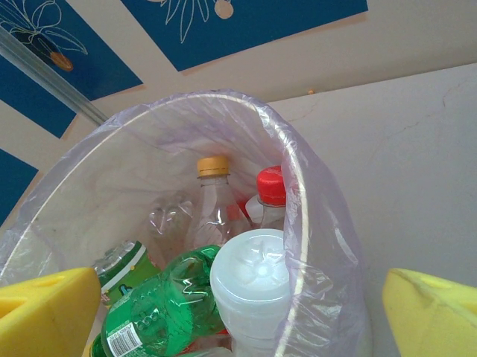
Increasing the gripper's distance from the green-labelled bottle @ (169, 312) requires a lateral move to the right.
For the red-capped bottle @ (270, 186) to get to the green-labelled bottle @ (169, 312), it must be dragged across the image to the left.
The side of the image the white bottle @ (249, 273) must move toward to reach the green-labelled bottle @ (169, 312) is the left.
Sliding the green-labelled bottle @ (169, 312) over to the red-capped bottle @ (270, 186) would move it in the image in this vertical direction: up.
